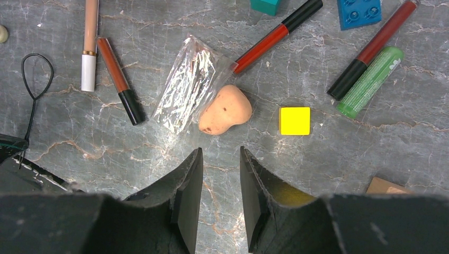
Query: For moving the yellow block seen at 294,116 to the red tube seen at 279,32, state the direction in the image: up or down.
Result: up
Query: Pretend the robot grabs the white cap seen at 88,59 and brings it to the yellow block seen at 294,116. Does the gripper carry it left or right in the frame?
Result: right
Query: Taking the red tube seen at 279,32 as the reference point, is the white cap seen at 88,59 to the right or to the left in the picture?
Result: left
Query: The gripper's maximum opening is 14 mm. Is the yellow block seen at 294,116 too wide to go between the fingers?
Result: Yes.
Query: which way does the green tube seen at 387,61 need to move to get to the white cap seen at 88,59? left or right?
Result: left
Query: Image-space vertical direction of the yellow block seen at 294,116 relative to the white cap seen at 88,59: up or down?
Result: down
Query: Is the green tube seen at 387,61 wider than a width of 7.4 mm?
Result: Yes.
